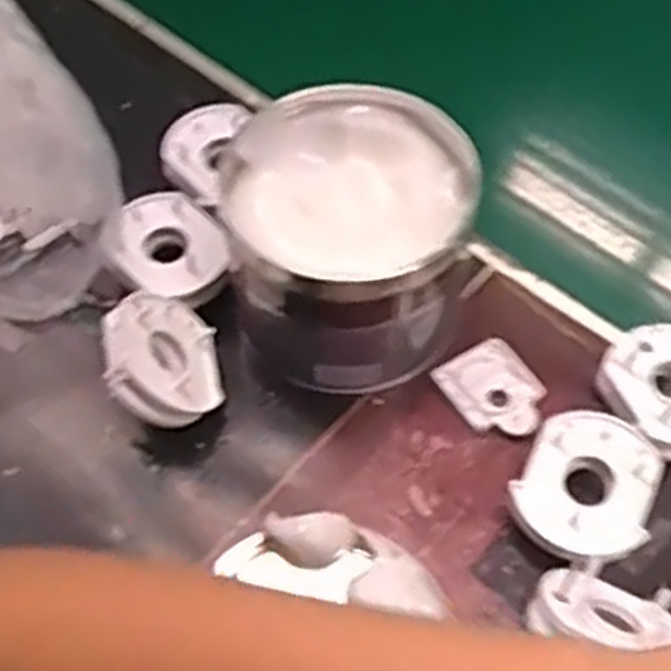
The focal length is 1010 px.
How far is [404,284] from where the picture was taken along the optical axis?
1.607 ft

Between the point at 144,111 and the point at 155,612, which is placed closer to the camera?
the point at 155,612

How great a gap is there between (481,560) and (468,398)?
93 millimetres

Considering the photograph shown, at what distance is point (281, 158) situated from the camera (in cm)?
55.3

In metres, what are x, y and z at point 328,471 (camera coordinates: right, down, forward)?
(-0.004, 0.072, 0.534)

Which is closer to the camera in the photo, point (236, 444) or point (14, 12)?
point (236, 444)

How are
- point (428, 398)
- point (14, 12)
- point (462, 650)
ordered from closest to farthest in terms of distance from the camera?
point (462, 650), point (428, 398), point (14, 12)

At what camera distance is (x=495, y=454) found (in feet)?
1.768

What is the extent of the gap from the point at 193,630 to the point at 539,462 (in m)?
0.225

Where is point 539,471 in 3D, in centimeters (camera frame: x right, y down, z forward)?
(10.0, 6.7, 49.8)

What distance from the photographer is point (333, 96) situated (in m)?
0.551

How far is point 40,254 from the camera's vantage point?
0.608 metres

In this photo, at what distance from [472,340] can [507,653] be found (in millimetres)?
262

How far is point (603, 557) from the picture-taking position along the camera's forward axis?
477 mm

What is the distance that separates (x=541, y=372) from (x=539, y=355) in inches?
0.41

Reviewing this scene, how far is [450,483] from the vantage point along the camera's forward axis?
0.528m

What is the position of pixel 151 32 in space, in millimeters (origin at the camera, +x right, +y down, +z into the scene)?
(-128, -209, 719)

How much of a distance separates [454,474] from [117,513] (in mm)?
183

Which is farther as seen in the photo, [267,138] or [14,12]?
[14,12]

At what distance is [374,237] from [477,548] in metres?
0.166

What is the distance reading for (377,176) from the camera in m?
0.554

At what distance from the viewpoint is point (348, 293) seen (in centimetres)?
49.3

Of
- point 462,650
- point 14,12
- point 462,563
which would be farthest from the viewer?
point 14,12
